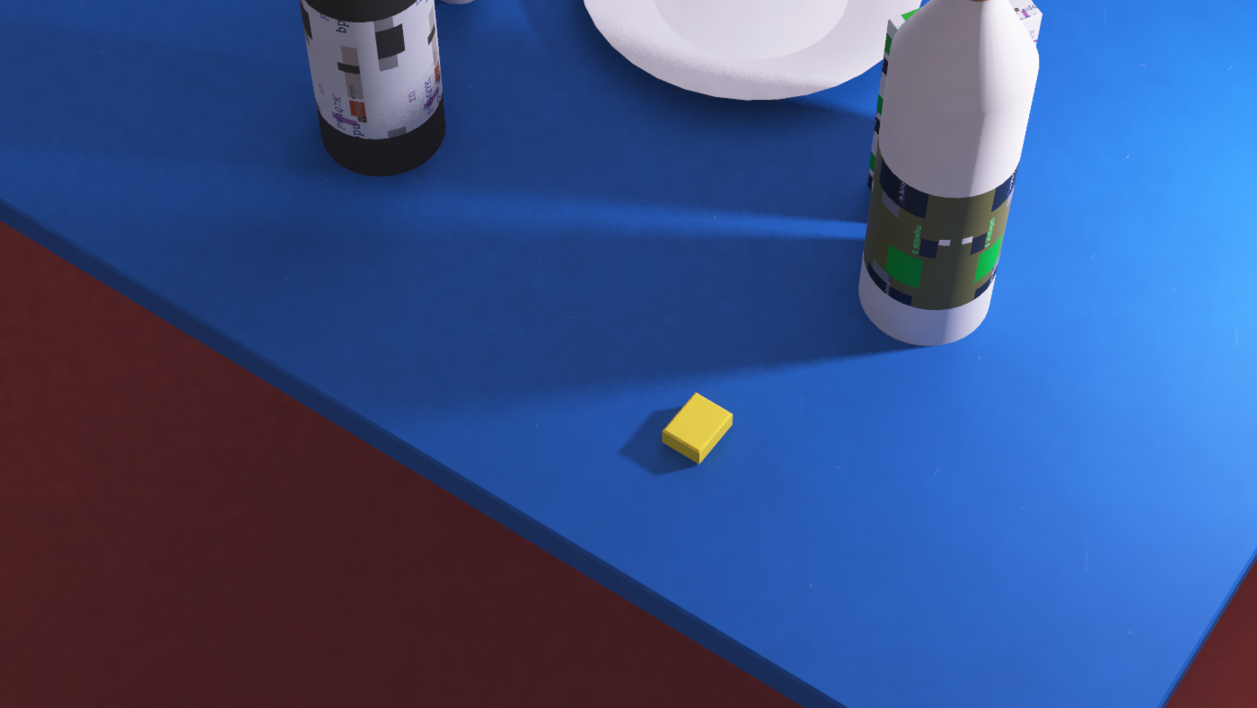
The camera is separated from the block at column 697, row 428 by 1.51 m.
The straight-line distance between the point at column 527, row 474 and the point at column 986, row 66 is 0.39 m.
From the block at column 697, row 428 to the point at column 354, row 216 it is 0.30 m.
The estimated depth of the point at column 986, row 66 from the camera is 1.36 m.
Relative to the camera, the point at column 354, row 216 sits at a depth of 1.63 m.
The point at column 867, row 253 sits 1.54 m from the camera.
The camera's distance to the point at column 320, row 77 comes out to 1.59 m.
